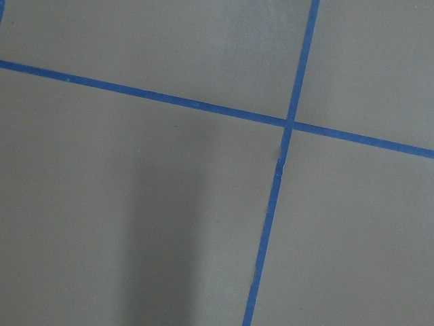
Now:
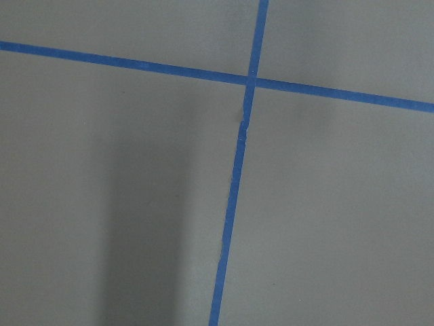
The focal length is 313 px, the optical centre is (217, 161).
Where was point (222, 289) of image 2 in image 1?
[252, 311]
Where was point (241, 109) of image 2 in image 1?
[278, 147]
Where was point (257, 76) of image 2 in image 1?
[295, 120]
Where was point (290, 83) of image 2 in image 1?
[324, 128]
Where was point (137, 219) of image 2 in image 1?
[180, 240]
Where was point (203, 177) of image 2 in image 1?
[241, 206]
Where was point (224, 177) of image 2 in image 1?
[260, 208]
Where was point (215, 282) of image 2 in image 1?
[247, 304]
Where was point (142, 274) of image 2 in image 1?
[180, 292]
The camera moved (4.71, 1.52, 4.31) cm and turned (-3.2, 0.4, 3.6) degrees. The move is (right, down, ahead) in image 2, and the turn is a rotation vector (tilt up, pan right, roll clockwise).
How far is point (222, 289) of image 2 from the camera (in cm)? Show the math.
In image 1: (252, 311)
Lens distortion: small
Corrected for the turn = (252, 311) rotated by (3.2, -0.4, -3.6) degrees = (258, 288)
Disparity in x = 258 - 222 = 36 px
Pixels from centre = 258 - 217 = 41 px
Depth = (focal length × move right - pixels from centre × move ahead) / disparity = (313 × 4.71 - 41 × 4.31) / 36 = (1474.23 - 176.71) / 36 = 1297.52 / 36 = 36.0 cm
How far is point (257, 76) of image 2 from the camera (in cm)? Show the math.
In image 1: (295, 120)
Lens distortion: small
Corrected for the turn = (295, 120) rotated by (3.2, -0.4, -3.6) degrees = (290, 97)
Disparity in x = 290 - 257 = 33 px
Pixels from centre = 290 - 217 = 73 px
Depth = (focal length × move right - pixels from centre × move ahead) / disparity = (313 × 4.71 - 73 × 4.31) / 33 = (1474.23 - 314.63) / 33 = 1159.6 / 33 = 35.1 cm
